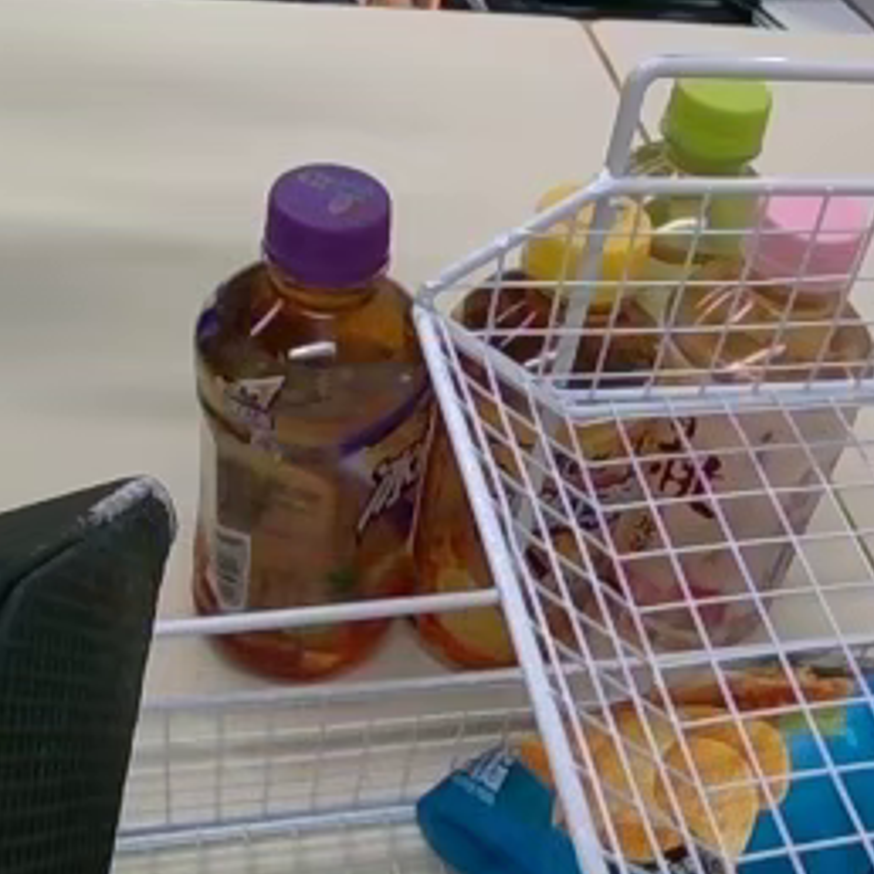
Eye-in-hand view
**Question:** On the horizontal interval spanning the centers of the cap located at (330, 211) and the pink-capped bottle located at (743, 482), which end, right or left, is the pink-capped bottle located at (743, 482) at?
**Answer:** right

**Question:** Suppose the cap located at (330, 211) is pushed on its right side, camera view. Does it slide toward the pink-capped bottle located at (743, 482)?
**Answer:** no

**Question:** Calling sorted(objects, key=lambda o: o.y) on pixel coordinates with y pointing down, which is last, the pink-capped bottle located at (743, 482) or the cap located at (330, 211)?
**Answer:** the pink-capped bottle

